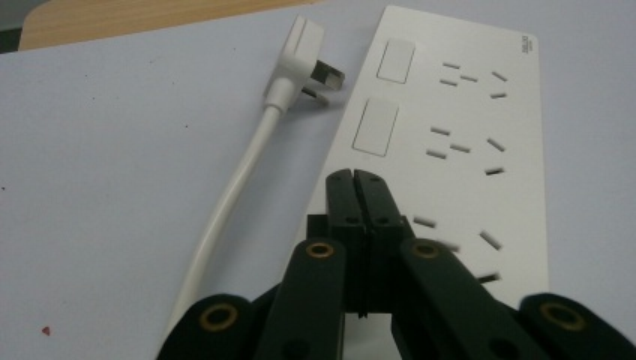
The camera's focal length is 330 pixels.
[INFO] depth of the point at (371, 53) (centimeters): 16
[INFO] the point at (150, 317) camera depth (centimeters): 12
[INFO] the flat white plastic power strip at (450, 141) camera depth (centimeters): 14
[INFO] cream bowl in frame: No.
